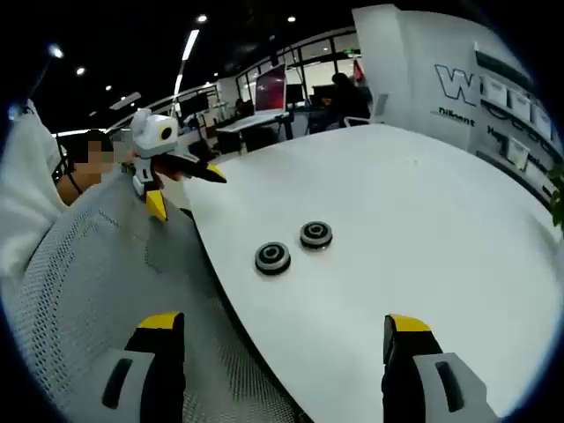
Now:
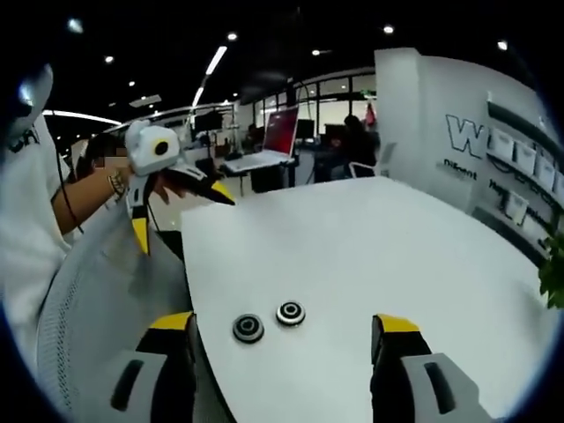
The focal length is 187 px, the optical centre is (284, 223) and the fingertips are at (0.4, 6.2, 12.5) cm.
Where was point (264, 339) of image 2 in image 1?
[291, 266]
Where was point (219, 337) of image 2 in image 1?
[240, 273]
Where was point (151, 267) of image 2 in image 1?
[167, 229]
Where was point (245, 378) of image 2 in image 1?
[275, 316]
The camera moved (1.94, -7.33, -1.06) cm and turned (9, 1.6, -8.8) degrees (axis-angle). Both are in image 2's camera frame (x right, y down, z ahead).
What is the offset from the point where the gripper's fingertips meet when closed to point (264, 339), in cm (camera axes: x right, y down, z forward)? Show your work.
Same point in image 1: (291, 266)
Lens distortion: too large to triangulate
Depth by eye ≈ 22.5 cm
Right of the camera ≈ -2.8 cm
Down from the camera ≈ 16.2 cm
Offset = (right, down, depth) - fingertips = (-2.8, 16.2, 22.5) - (0.4, 6.2, 12.5) = (-3.2, 10.0, 10.0) cm
Between the fingers? no
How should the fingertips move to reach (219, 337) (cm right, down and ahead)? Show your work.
Same point in image 1: (240, 273)
Lens distortion: too large to triangulate
Depth by eye ≈ 22.1 cm
Right of the camera ≈ -9.3 cm
Down from the camera ≈ 16.3 cm
Offset = (right, down, depth) - fingertips = (-9.3, 16.3, 22.1) - (0.4, 6.2, 12.5) = (-9.7, 10.1, 9.6) cm
Between the fingers? no
